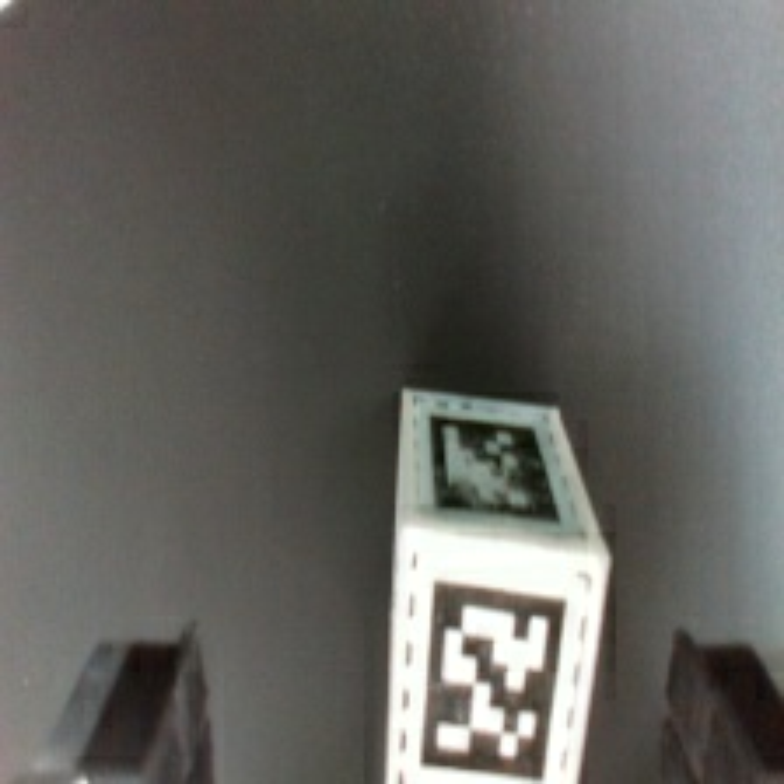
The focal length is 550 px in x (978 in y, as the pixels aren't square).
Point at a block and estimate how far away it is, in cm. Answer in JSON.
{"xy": [502, 561], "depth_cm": 8.2}
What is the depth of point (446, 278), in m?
0.104
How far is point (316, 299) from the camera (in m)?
0.105
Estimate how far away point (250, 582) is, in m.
0.119
